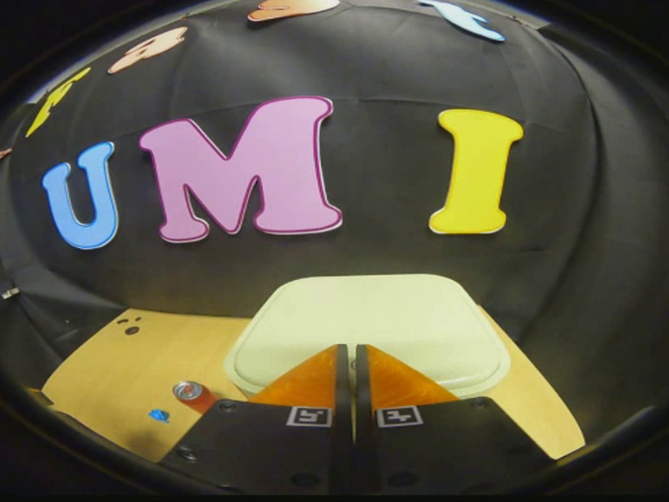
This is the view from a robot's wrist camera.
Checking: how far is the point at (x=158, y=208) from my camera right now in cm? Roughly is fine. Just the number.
40
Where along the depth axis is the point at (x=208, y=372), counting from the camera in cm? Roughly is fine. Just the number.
43
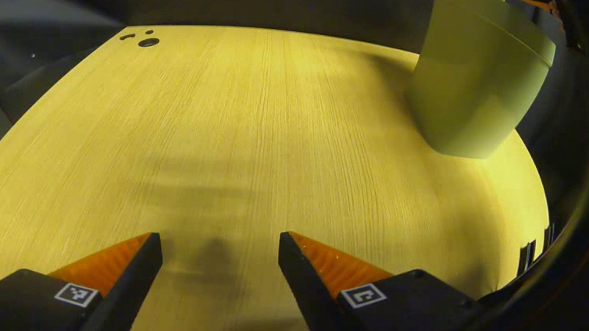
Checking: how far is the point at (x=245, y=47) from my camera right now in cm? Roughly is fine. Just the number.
50
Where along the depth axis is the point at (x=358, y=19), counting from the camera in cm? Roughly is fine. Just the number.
54
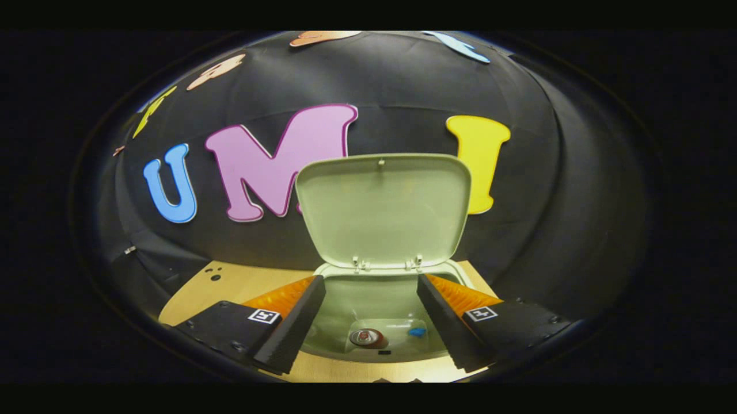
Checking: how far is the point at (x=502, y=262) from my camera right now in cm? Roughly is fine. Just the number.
51
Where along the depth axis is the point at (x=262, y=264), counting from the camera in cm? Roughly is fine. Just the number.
53
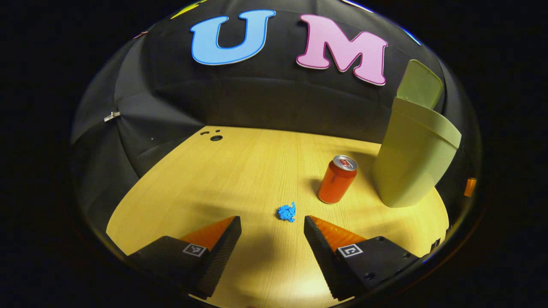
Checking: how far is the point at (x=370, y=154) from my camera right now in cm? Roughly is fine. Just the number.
49
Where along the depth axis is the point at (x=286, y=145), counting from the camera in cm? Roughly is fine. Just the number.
51
